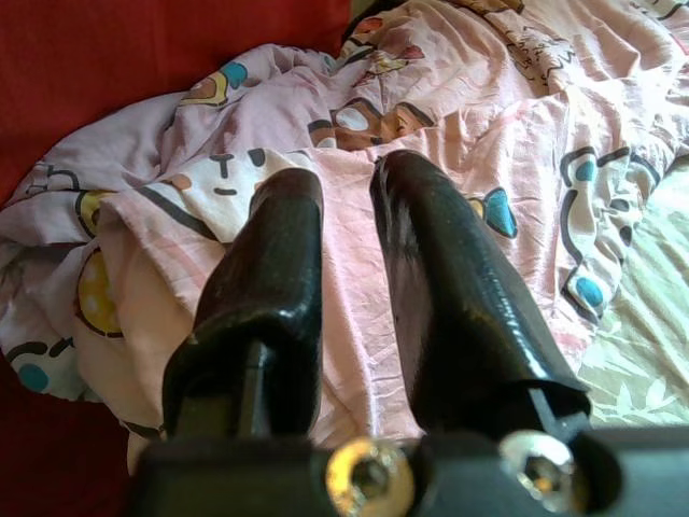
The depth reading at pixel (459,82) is 22.8 inches.
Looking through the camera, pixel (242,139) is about 15.9 inches away.
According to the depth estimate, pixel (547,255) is 15.9 inches from the camera.
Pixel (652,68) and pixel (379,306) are 22.8 inches apart.
